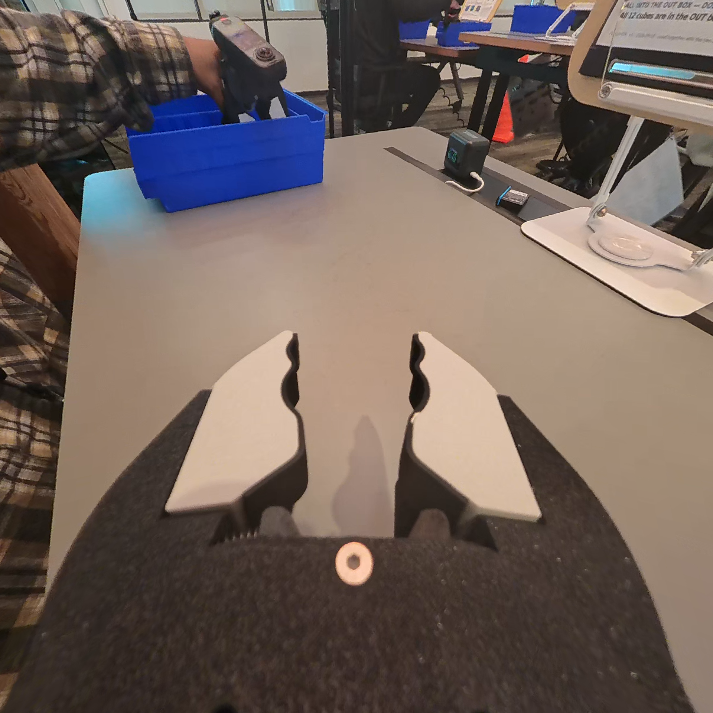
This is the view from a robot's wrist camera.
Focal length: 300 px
**Let me check the distance from the spot at pixel 145,481 to the spot at pixel 234,192. I need it in inches.**
20.9

**how far apart the spot at pixel 325,411 and the spot at pixel 233,661
I need it in inches.**
8.2

**please estimate depth for the spot at pixel 144,75
I need it in inches.**
15.3

**How far off is the spot at pixel 374,508 from the spot at pixel 144,75? I need it in inches.**
22.8

**quick q: the spot at pixel 233,661 under 0.7 in from the cam?**
No.

**i need the depth for the spot at pixel 374,508
I need it in inches.**
7.9

